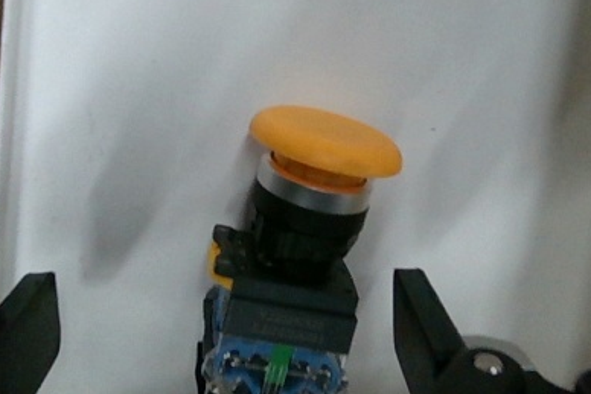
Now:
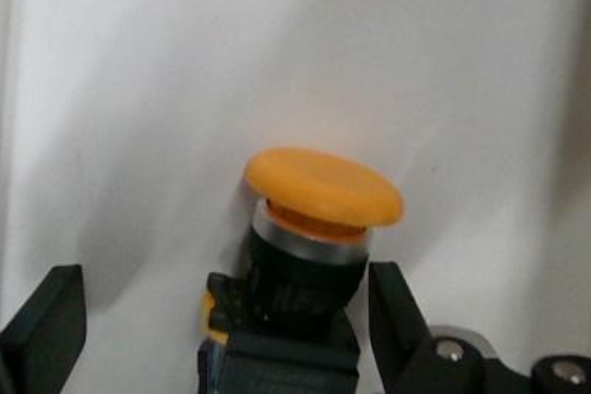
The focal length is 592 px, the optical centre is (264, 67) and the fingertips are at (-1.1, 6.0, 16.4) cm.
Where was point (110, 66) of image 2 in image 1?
[121, 25]
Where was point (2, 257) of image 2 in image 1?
[17, 209]
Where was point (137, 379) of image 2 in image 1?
[146, 324]
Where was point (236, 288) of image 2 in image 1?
[241, 239]
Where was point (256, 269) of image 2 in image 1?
[260, 218]
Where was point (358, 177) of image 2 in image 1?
[359, 133]
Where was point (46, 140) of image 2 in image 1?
[59, 96]
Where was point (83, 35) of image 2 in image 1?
out of view
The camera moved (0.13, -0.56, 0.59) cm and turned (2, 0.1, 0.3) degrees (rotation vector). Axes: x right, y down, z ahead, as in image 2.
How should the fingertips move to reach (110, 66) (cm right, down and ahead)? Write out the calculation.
In image 1: (121, 25)
Lens distortion: small
With the camera's turn undone = (121, 25) rotated by (-2, -0.1, -0.3) degrees = (120, 46)
Disparity in y = 46 - 66 = -20 px
Pixels from centre = 46 - 67 = -21 px
Depth = (focal length * move down - pixels from centre * move ahead) / disparity = (592 * (-0.56) - (-21) * 0.59) / (-20) = (-331.52 - (-12.39)) / (-20) = -319.13 / (-20) = 16.0 cm
Right of the camera = (x - centre x) * depth / focal length = (110 - 264) * 16.0 / 592 = -4.2 cm
Down from the camera = (y - centre y) * depth / focal length = (66 - 67) * 16.0 / 592 = 0.0 cm
Offset = (right, down, depth) - fingertips = (-4.2, 0.0, 16.0) - (-1.1, 6.0, 16.4) = (-3.1, -6.0, -0.4) cm
Between the fingers? no
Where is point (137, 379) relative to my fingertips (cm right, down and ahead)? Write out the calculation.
In image 1: (146, 324)
Lens distortion: small
With the camera's turn undone = (146, 324) rotated by (-2, -0.1, -0.3) degrees = (144, 350)
Disparity in y = 350 - 379 = -29 px
Pixels from centre = 350 - 67 = 283 px
Depth = (focal length * move down - pixels from centre * move ahead) / disparity = (592 * (-0.56) - 283 * 0.59) / (-29) = (-331.52 - 166.97) / (-29) = -498.49 / (-29) = 17.2 cm
Right of the camera = (x - centre x) * depth / focal length = (137 - 264) * 17.2 / 592 = -3.7 cm
Down from the camera = (y - centre y) * depth / focal length = (379 - 67) * 17.2 / 592 = 9.1 cm
Offset = (right, down, depth) - fingertips = (-3.7, 9.1, 17.2) - (-1.1, 6.0, 16.4) = (-2.6, 3.1, 0.8) cm
Between the fingers? no
